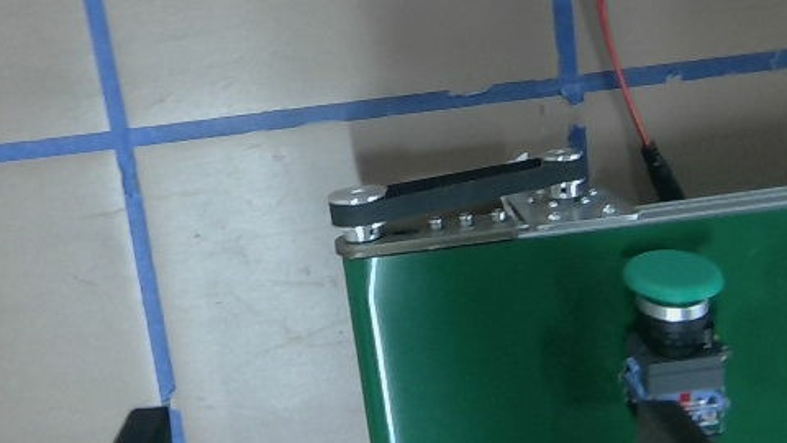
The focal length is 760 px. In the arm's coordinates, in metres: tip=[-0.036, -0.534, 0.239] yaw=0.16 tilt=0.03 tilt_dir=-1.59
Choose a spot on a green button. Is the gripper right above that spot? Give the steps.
Green button: pixel (664, 276)
Spot straight below the gripper: (371, 220)
Offset right in the picture ~ 0.122 m
Offset up in the picture ~ -0.022 m
Picture right, in the arm's axes = (cos(yaw), sin(yaw)) = (cos(0.16), sin(0.16)) = (0.987, 0.159)
Picture up, in the arm's axes = (-sin(yaw), cos(yaw)) = (-0.159, 0.987)
Move = offset right * picture right + offset up * picture up = 0.122 * (0.987, 0.159) + (-0.022) * (-0.159, 0.987) = (0.124, -0.002) m
Goal = tip + move = (-0.036, -0.534) + (0.124, -0.002) = (0.088, -0.536) m
Length of the move = sqrt(0.124**2 + (-0.002)**2) = 0.124 m
Lined up (within 0.02 m)? 0.124 >= 0.02, so no
